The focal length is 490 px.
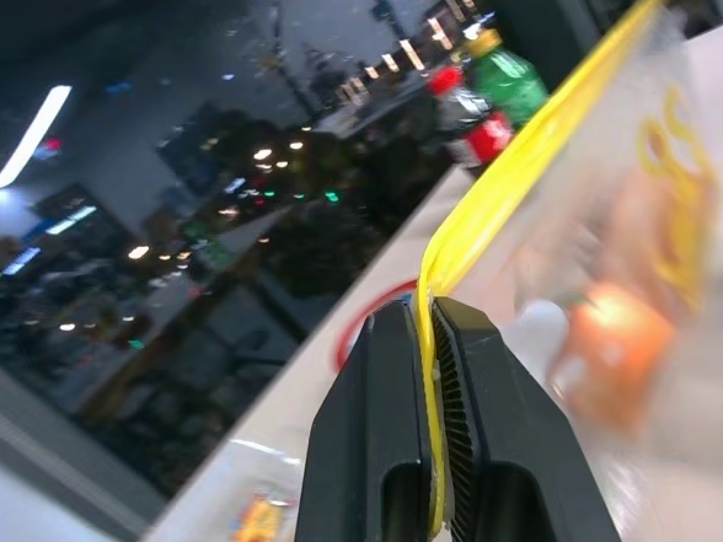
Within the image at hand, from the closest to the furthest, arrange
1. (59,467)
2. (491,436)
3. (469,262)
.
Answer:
(491,436) → (469,262) → (59,467)

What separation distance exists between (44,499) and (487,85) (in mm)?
663

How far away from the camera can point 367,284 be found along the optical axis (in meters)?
0.682

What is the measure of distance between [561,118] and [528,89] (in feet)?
1.245

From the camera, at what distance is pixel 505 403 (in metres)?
0.066

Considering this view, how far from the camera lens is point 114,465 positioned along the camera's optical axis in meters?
0.587

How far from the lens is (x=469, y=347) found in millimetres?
76

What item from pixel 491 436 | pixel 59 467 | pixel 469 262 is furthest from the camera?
pixel 59 467

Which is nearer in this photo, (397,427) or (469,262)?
(397,427)

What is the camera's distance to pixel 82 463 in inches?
22.21

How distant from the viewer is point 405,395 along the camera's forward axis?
0.069 meters

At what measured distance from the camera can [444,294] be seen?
10.4 centimetres

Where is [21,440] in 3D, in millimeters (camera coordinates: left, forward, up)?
(381, 547, -191)

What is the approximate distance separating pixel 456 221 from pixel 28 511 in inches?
25.32

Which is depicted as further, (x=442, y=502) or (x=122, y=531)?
(x=122, y=531)

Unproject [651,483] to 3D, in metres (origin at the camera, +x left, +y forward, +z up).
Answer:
(-0.126, 0.206, -0.093)

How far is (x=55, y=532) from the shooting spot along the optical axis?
1.802 ft

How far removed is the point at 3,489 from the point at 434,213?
0.627 meters

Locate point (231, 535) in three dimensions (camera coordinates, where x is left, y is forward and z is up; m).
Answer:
(0.095, 0.356, -0.195)

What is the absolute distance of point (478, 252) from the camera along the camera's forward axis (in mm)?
115

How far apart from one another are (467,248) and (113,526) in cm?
63.7

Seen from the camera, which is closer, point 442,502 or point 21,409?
point 442,502

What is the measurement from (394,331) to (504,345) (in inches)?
0.72
